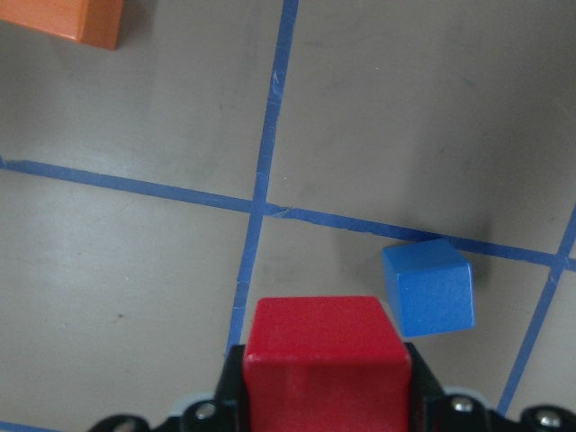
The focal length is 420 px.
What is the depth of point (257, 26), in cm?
28.0
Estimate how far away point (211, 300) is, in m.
0.334
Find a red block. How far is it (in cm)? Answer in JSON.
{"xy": [328, 366], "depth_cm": 12.3}
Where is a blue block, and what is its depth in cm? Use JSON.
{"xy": [428, 274], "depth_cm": 27.3}
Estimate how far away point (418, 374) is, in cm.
12.9
